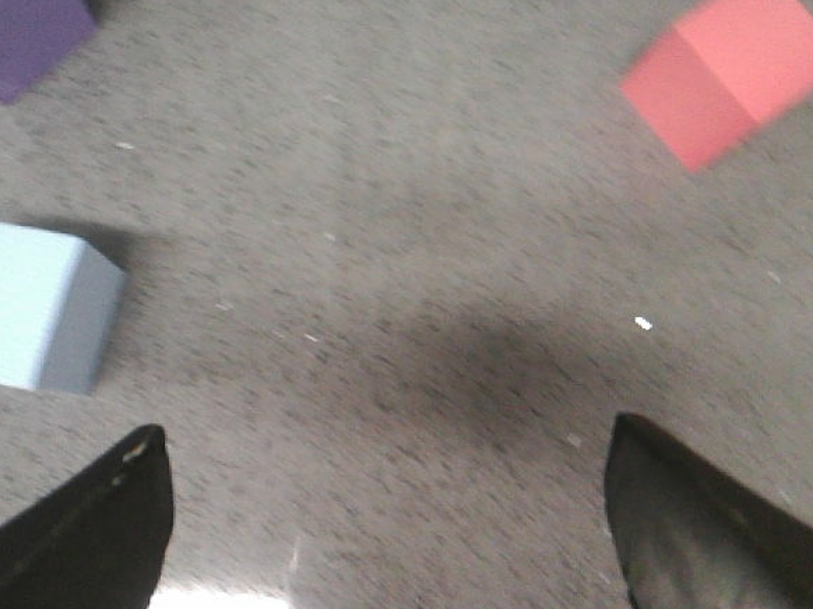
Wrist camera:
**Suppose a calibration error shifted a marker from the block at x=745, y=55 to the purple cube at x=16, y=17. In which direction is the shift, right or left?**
left

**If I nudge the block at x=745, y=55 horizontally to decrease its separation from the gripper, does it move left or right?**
left

